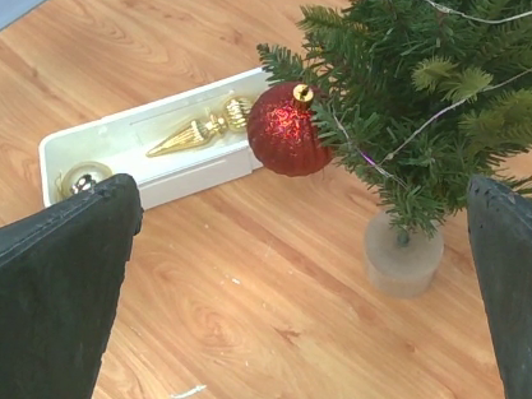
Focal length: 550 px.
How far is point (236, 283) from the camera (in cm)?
53.8
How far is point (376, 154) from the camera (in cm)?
27.0
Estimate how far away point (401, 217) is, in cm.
26.8
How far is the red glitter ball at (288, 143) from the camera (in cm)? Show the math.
Real size ~ 5.5 cm
Edge pixels: (276, 84), (296, 177)
Size in the image = sqrt((296 - 276)**2 + (177 - 84)**2) = 95 px
Depth = focal length * real size / size in the image = 550 * 5.5 / 95 = 31.8 cm
